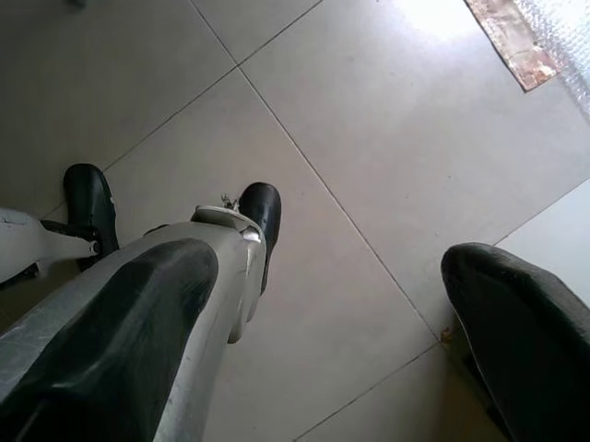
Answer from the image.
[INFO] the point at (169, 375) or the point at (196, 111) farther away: The point at (196, 111)
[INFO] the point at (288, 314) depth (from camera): 654 millimeters
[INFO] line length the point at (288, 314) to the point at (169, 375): 594 millimeters
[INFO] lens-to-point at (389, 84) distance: 610 millimeters
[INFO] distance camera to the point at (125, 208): 632 millimeters
